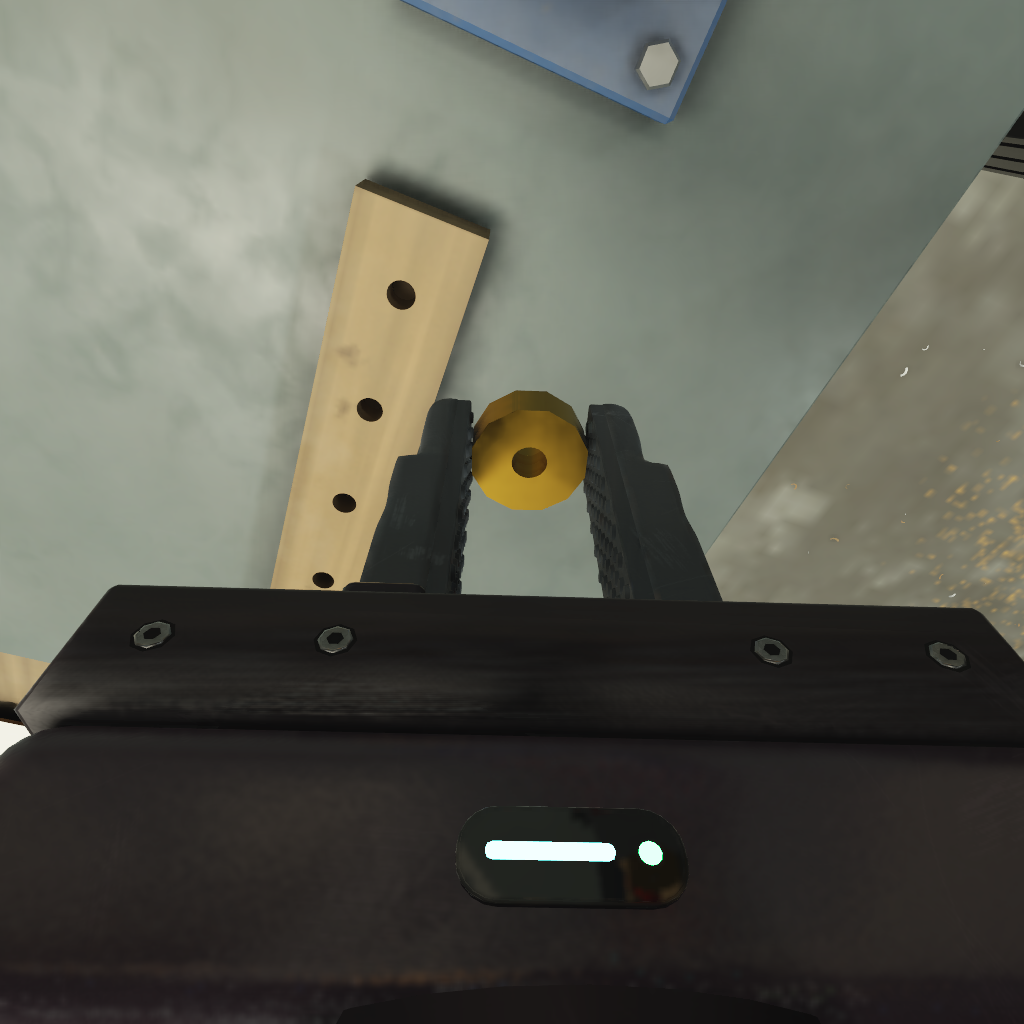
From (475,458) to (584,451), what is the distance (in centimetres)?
2.6

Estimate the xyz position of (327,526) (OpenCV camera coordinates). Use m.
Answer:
(-0.090, 0.007, 0.305)

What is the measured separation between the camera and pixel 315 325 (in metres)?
0.27

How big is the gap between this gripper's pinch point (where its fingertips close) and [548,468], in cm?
1.4

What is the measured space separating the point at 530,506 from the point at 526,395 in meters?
0.03

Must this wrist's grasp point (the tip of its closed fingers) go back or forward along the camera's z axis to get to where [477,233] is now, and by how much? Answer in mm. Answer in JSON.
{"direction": "forward", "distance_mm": 68}

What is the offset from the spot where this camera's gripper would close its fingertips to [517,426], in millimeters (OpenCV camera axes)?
(-3, 0, -16)

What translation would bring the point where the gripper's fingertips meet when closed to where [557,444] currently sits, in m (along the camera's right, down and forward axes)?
(0.007, 0.004, -0.013)

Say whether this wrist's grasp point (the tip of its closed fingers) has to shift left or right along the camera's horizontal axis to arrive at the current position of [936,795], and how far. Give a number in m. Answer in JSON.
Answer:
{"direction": "right", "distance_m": 0.035}

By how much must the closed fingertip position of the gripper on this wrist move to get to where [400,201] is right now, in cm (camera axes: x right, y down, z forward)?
(-4.5, -9.2, 6.3)

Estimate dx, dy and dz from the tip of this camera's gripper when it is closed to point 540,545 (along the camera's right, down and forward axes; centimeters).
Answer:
(1.1, 3.8, 17.1)

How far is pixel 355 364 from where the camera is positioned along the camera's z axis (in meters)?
0.26

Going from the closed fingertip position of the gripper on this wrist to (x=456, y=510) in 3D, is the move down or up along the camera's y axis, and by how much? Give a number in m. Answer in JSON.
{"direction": "down", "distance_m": 0.020}

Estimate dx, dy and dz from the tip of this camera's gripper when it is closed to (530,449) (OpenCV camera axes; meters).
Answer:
(0.001, 0.003, 0.004)

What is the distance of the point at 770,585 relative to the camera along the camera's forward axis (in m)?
1.44

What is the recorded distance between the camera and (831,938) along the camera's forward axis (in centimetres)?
4.7

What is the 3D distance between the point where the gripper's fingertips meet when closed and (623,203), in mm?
130

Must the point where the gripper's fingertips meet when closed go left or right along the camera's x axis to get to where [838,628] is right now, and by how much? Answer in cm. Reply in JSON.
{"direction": "right", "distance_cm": 3.6}

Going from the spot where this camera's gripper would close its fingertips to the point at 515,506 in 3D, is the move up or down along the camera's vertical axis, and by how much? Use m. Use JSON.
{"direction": "down", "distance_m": 0.018}
